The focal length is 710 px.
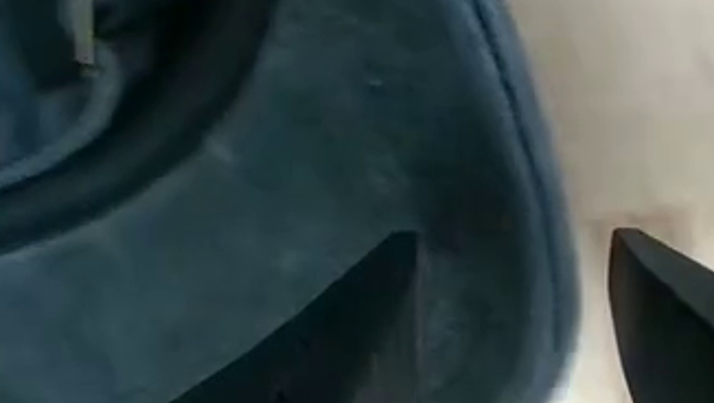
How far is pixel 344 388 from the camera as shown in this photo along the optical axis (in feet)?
0.213

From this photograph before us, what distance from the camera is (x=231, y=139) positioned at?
0.123 m

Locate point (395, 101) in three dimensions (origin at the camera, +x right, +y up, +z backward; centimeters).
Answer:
(0.7, 1.7, -11.8)

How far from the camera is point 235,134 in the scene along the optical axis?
12.3 cm

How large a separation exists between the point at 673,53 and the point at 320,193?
0.224 feet

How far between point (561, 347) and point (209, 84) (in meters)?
0.076

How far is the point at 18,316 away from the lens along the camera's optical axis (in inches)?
5.25

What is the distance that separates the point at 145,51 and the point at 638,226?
0.303 feet

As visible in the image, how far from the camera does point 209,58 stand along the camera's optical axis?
0.122 m

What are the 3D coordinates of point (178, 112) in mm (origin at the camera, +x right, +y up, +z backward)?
(-29, 15, -124)

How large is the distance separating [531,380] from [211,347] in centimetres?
5.6

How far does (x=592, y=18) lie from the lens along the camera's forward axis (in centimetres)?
12.3

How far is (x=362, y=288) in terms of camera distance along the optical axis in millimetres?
86

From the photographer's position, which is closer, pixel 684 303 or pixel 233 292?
pixel 684 303

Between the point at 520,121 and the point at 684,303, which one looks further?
the point at 520,121

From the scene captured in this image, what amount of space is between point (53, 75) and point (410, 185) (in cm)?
6.2

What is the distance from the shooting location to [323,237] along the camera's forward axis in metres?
0.125

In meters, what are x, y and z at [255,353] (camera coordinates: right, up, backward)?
(-0.009, -0.015, -0.072)

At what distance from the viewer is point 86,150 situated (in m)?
0.126
